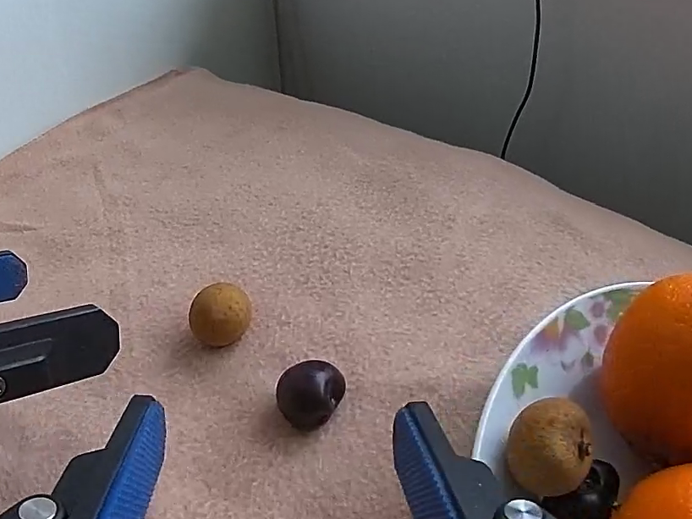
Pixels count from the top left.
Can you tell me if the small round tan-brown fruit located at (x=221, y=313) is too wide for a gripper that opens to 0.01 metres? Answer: Yes
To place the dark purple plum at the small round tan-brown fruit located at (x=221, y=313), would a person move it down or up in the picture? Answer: Up
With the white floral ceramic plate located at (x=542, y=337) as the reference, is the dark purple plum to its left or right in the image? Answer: Left
